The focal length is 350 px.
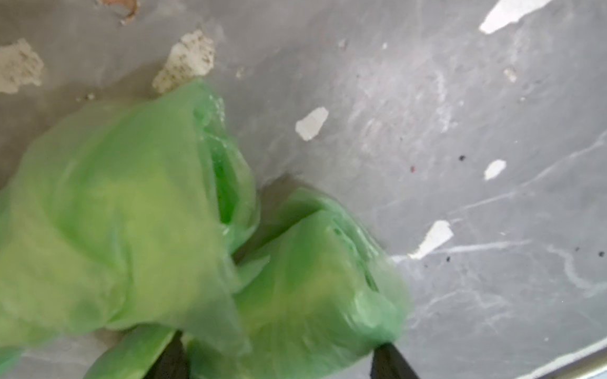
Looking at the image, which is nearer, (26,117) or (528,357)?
(26,117)

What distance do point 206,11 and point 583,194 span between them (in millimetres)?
121

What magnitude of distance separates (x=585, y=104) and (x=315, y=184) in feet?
0.25

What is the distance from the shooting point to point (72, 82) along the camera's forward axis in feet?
0.29

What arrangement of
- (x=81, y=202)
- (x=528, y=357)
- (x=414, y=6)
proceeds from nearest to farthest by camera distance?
(x=81, y=202), (x=414, y=6), (x=528, y=357)

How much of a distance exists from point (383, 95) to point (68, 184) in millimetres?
79

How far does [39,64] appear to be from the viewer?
86 mm

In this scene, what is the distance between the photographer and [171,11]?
0.273 feet

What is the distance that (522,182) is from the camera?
0.367 ft

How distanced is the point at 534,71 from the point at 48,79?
0.13m

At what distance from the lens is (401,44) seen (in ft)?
0.30

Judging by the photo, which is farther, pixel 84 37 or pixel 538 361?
pixel 538 361

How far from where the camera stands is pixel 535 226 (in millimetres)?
119

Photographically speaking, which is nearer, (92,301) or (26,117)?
(92,301)

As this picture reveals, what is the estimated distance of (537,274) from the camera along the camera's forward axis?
0.13 metres

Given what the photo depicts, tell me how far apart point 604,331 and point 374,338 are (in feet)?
0.35

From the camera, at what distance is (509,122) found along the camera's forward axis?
103 millimetres

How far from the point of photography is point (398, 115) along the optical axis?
0.10m

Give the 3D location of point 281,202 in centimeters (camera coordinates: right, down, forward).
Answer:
(-0.7, 0.3, 10.8)

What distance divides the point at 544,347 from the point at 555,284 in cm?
2.8

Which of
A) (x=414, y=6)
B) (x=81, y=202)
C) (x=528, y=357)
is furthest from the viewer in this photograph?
(x=528, y=357)

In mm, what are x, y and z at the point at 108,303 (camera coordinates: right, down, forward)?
(-41, 22, 72)

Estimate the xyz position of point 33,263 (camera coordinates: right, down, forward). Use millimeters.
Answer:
(-56, 14, 69)
